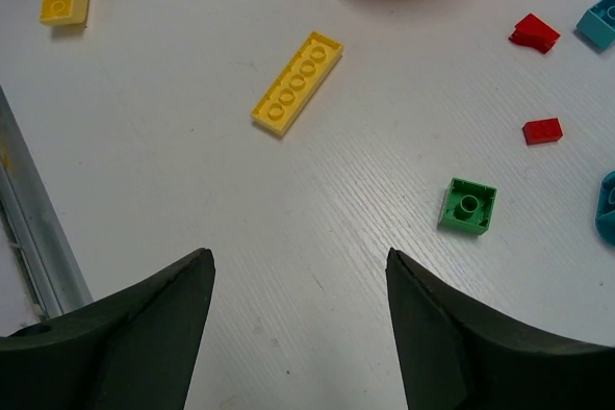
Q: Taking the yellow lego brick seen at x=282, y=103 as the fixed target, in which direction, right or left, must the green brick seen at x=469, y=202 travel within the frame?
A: Left.
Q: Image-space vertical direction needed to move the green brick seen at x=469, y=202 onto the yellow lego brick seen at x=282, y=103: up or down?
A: Up.
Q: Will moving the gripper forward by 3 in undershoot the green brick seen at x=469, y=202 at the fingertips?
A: Yes.
